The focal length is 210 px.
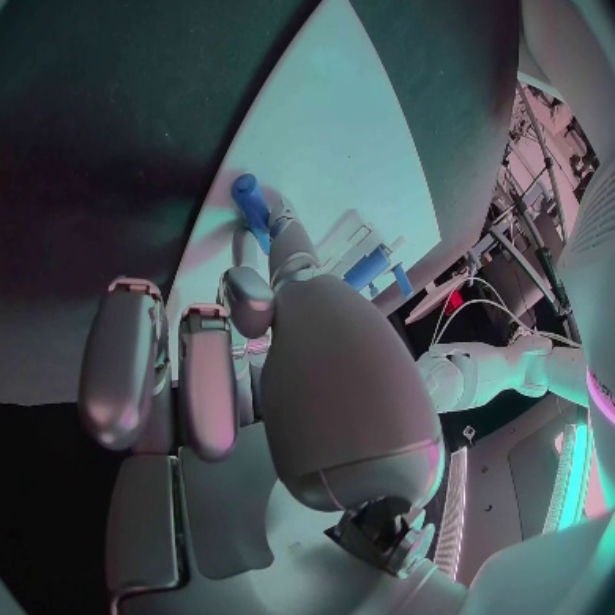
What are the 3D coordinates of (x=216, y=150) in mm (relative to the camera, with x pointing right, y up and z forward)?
(-42, 60, 84)

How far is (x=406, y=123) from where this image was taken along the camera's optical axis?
4.56 inches

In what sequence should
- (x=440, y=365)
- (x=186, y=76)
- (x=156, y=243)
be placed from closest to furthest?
(x=186, y=76) → (x=156, y=243) → (x=440, y=365)

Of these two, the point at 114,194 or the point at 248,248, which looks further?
the point at 248,248

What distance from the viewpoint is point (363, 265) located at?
205mm

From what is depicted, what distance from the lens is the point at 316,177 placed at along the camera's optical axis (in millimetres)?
122

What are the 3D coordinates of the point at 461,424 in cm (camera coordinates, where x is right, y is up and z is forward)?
(207.4, -126.3, 230.2)

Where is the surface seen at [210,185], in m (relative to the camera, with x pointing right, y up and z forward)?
(-0.050, 0.051, 0.096)

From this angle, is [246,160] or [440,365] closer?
[246,160]

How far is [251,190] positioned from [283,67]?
0.167 ft

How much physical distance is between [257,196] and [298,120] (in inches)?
1.50

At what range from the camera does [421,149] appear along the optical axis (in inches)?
5.60

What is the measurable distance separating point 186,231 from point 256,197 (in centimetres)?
4.7

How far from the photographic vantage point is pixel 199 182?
0.092m

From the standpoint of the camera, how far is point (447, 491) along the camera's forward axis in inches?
74.03

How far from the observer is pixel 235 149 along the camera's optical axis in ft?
0.281

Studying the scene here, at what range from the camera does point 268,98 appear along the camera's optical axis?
74mm

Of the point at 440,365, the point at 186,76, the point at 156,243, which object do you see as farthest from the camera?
the point at 440,365

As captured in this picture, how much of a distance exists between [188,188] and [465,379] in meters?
0.488

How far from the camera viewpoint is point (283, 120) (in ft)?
0.279

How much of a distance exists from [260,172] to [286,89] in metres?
0.038

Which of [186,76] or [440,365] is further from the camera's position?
[440,365]

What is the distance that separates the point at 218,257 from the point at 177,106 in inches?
3.39
